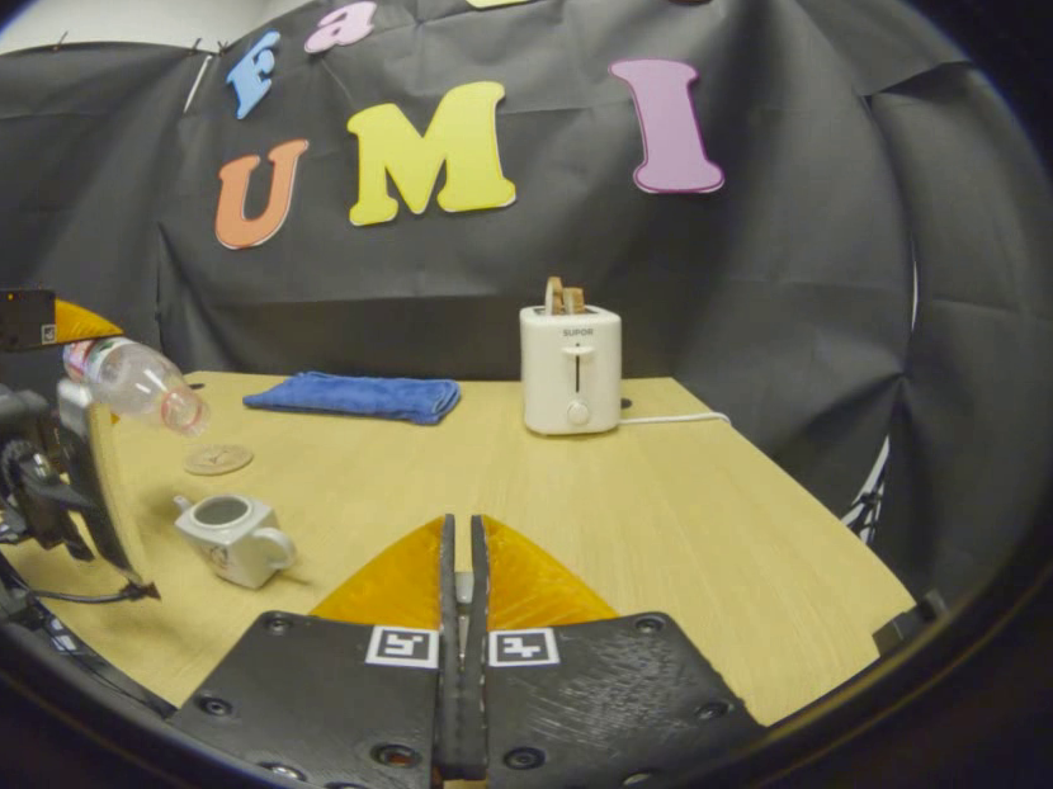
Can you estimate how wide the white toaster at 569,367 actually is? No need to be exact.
11 centimetres.
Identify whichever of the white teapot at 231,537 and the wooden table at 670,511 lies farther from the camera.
The wooden table.
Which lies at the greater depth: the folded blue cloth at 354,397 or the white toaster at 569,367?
The folded blue cloth.
